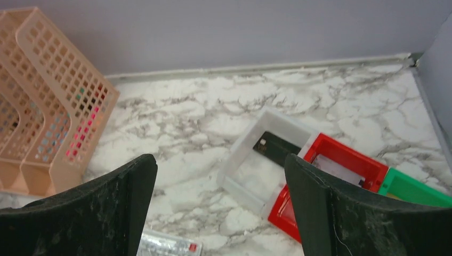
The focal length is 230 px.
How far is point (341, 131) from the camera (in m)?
0.496
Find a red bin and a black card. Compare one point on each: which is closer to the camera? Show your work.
Red bin: pixel (368, 162), depth ≈ 38.5 cm
Black card: pixel (277, 150), depth ≈ 49.8 cm
Compare the depths: 38.5 < 49.8
Closer to the camera: red bin
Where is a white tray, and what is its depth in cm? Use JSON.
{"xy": [235, 170], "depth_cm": 49.5}
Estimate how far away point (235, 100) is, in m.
0.588
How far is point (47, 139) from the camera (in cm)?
56.1
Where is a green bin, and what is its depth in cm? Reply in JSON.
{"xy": [421, 186], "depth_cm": 34.8}
